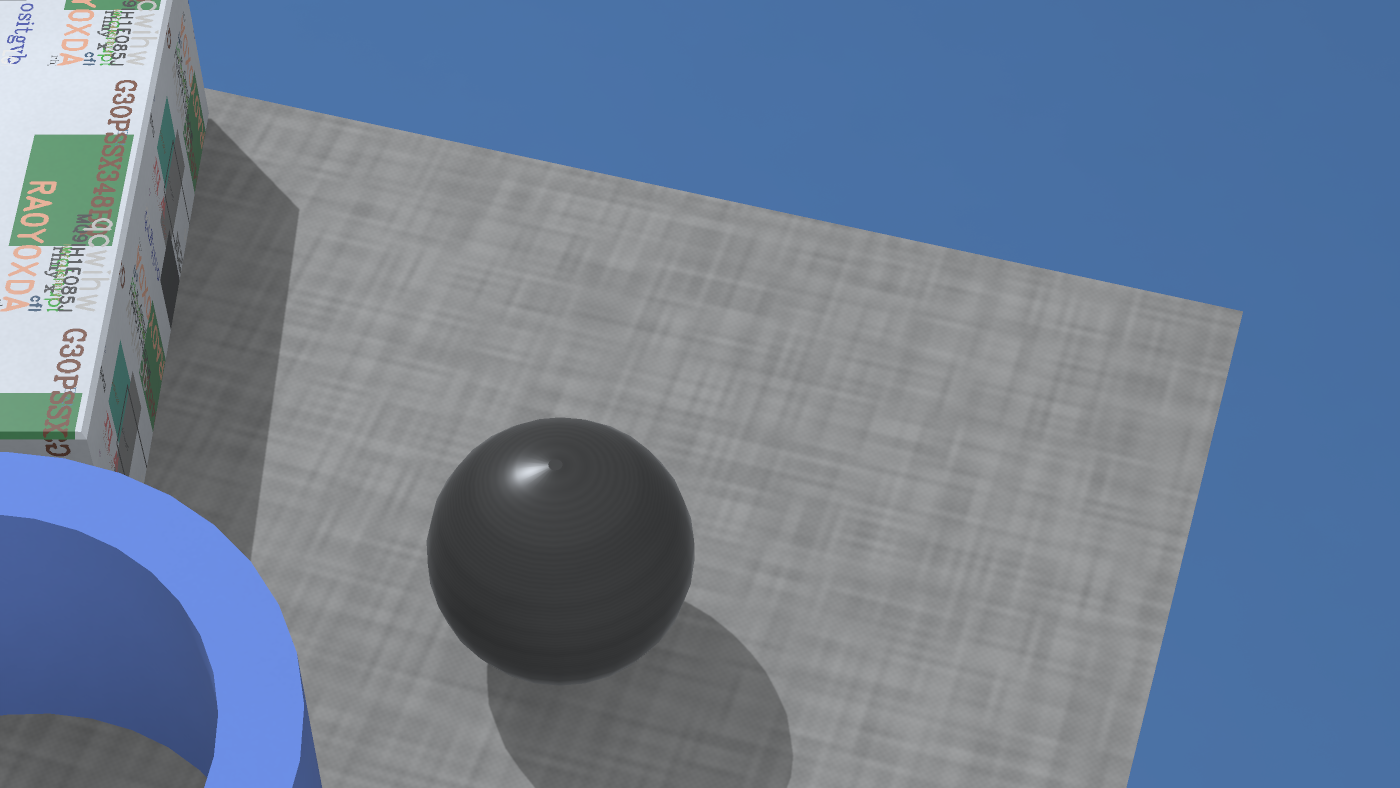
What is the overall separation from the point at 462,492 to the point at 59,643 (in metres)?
0.063

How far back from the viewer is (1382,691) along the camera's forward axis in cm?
122.3

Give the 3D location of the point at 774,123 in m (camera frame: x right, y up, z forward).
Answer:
(0.039, 0.143, 1.465)

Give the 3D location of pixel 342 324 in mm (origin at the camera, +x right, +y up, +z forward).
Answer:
(-61, 12, 472)

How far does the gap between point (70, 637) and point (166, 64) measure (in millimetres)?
110

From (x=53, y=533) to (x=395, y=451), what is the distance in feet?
0.265

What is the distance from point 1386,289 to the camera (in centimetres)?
138.4

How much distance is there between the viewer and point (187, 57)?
0.484m

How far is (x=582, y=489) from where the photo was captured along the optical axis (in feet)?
1.302

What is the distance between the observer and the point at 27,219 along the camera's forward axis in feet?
1.428

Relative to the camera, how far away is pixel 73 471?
0.388m

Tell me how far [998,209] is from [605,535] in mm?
1046

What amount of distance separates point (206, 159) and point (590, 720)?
141 millimetres

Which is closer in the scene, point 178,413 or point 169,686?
point 169,686

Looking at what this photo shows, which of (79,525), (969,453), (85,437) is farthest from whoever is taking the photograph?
(969,453)

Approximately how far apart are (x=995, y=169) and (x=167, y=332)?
1010 millimetres

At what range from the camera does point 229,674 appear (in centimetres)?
36.5

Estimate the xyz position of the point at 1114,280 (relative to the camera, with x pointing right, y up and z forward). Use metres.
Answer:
(0.207, 0.057, 1.389)

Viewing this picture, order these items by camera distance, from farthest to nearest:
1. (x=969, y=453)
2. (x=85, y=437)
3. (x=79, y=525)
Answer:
(x=969, y=453), (x=85, y=437), (x=79, y=525)

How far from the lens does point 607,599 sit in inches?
15.61

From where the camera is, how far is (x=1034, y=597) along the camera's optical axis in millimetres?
433

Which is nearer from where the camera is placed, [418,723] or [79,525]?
[79,525]
